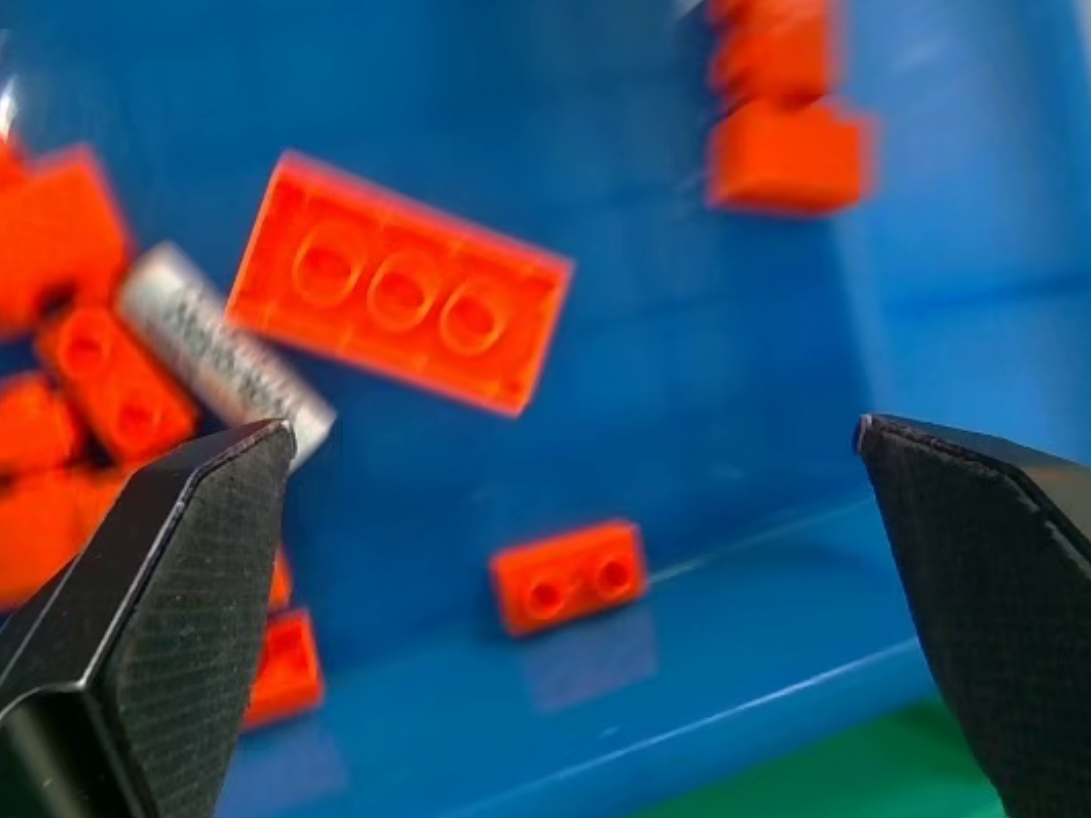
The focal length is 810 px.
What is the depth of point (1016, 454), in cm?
7.7
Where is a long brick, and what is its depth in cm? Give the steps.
Position in the image: (402, 279)
Endpoints: (251, 236), (552, 337)
Size in pixels = sqrt((552 - 251)^2 + (337 - 236)^2) = 317 px
Actual size: about 6.2 cm
Distance from the camera = focal length * actual size / size in pixels = 810 * 6.2 / 317 = 15.8 cm
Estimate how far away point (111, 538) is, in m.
0.070
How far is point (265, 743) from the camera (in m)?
0.146
